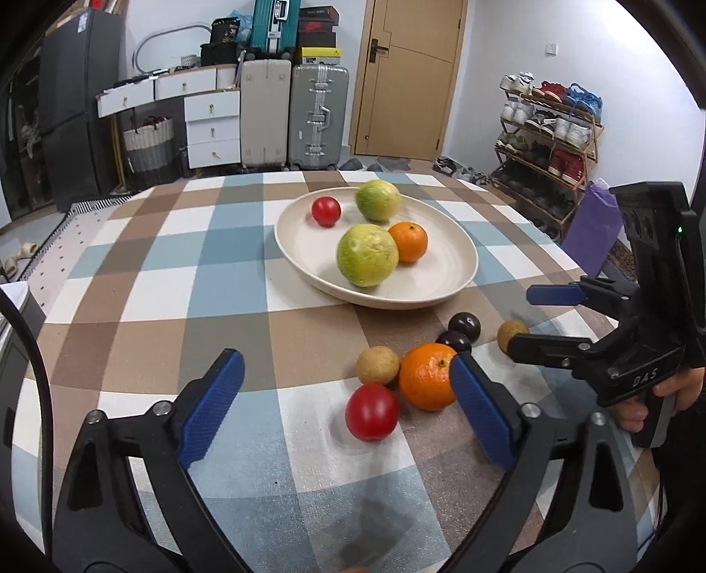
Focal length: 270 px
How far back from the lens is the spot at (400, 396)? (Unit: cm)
17.8 cm.

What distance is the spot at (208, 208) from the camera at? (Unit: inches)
14.1 in.

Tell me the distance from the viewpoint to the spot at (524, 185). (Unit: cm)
154.7 cm.

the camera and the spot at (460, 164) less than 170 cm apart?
No.

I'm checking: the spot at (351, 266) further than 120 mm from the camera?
Yes.

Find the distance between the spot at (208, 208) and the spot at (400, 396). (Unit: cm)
35.6 cm.

